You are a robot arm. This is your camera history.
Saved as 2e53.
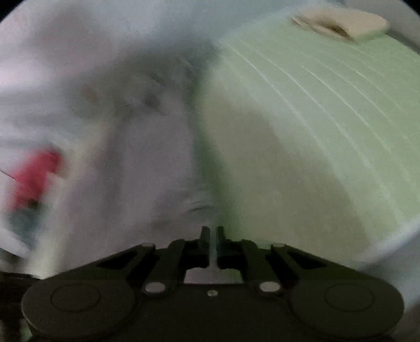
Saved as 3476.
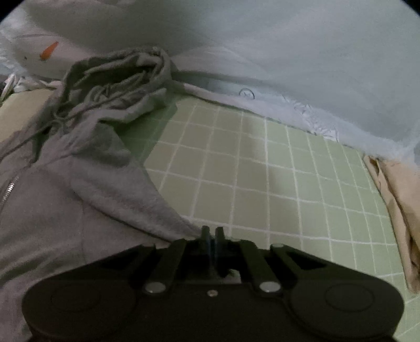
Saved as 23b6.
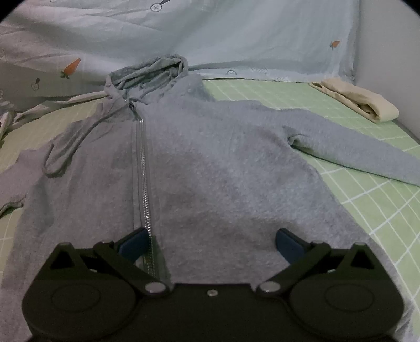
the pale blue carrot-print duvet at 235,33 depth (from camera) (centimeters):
41.5
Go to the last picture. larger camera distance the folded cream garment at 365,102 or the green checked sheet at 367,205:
folded cream garment
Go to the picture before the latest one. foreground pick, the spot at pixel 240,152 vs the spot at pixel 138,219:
spot at pixel 138,219
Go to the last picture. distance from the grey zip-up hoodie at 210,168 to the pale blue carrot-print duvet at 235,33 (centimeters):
44.3
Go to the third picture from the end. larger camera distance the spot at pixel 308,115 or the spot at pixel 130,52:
spot at pixel 130,52
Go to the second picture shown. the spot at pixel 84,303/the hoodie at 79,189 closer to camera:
spot at pixel 84,303
